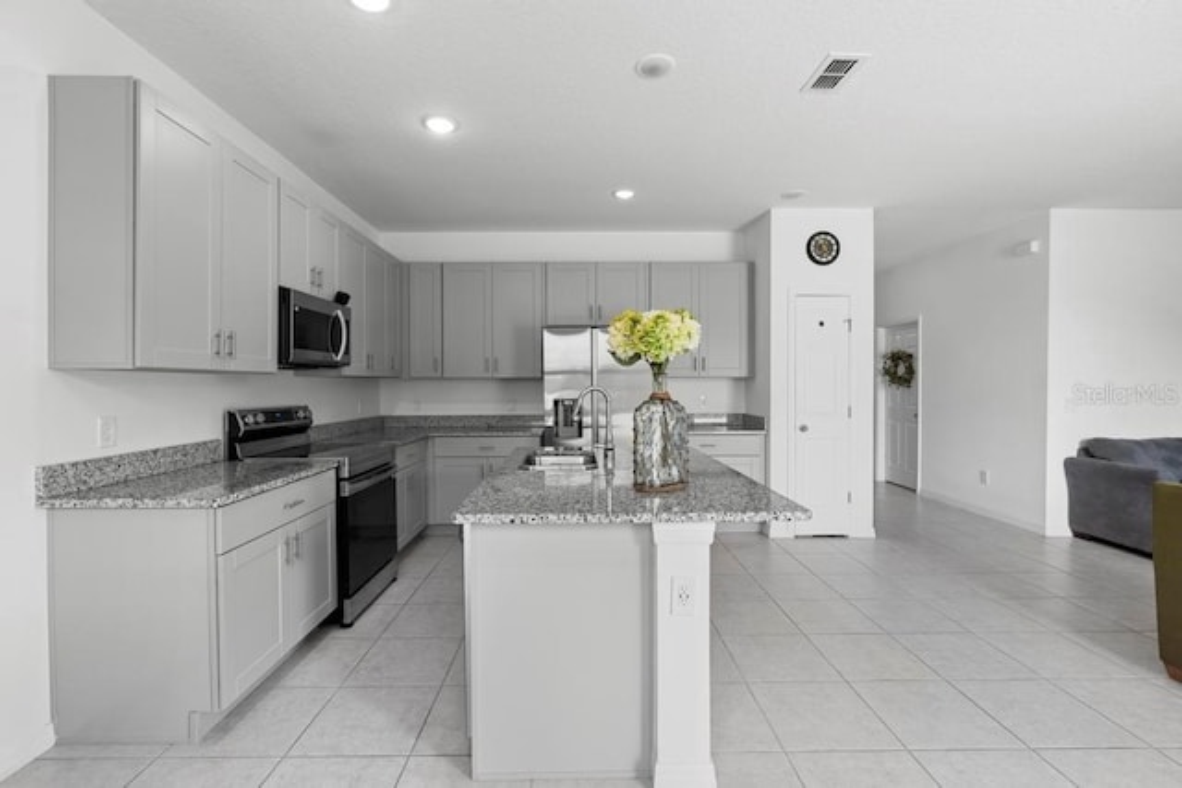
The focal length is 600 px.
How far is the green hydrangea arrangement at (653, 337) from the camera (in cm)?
211.1
